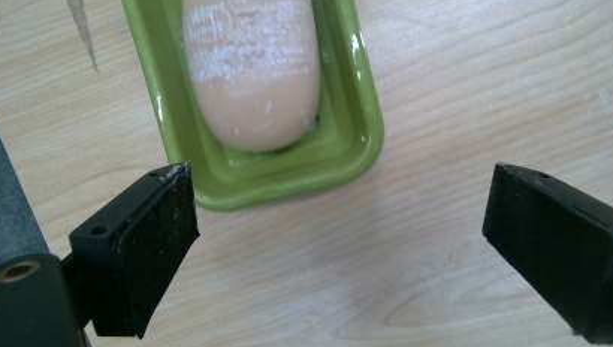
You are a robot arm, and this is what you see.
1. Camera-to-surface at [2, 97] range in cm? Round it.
18
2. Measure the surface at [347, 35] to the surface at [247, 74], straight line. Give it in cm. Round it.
4
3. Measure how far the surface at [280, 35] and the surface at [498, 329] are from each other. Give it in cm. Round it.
18
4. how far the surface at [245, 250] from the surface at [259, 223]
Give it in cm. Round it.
2
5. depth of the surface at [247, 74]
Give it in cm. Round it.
12
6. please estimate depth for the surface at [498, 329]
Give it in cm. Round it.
17
